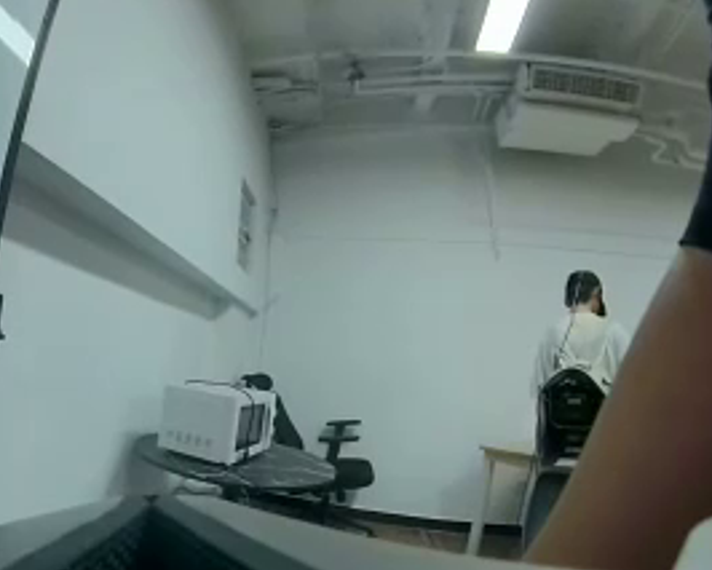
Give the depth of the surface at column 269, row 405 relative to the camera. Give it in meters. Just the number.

1.61

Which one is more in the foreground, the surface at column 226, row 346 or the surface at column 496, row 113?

surface at column 226, row 346

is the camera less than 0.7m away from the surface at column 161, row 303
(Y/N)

N

